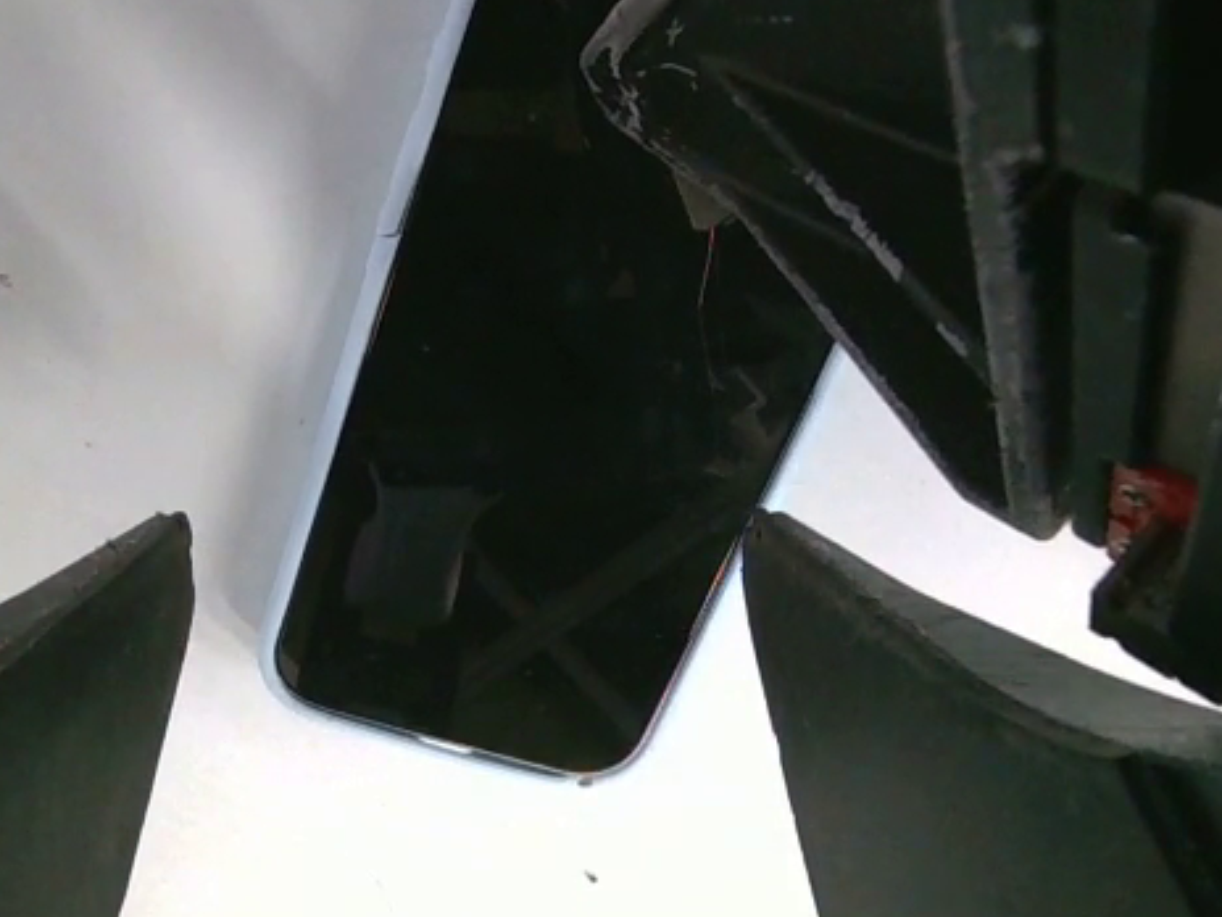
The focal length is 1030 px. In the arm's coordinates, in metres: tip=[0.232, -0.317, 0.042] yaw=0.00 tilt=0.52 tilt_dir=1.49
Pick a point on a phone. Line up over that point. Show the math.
Phone: pixel (591, 367)
Going straight down, the gripper lands at: (463, 479)
Offset right in the picture ≈ 0.020 m
Offset up in the picture ≈ 0.019 m
Picture right, in the arm's axes = (cos(yaw), sin(yaw)) = (cos(0.00), sin(0.00)) = (1.000, 0.000)
Picture up, in the arm's axes = (-sin(yaw), cos(yaw)) = (0.000, 1.000)
Move = offset right × picture right + offset up × picture up = 0.020 × (1.000, 0.000) + 0.019 × (0.000, 1.000) = (0.020, 0.019) m
Target = tip + move = (0.232, -0.317) + (0.020, 0.019) = (0.252, -0.298) m
Length of the move = √(0.020² + 0.019²) = 0.028 m
Lined up to begin with (within 0.02 m)? 0.028 ≥ 0.02, so no
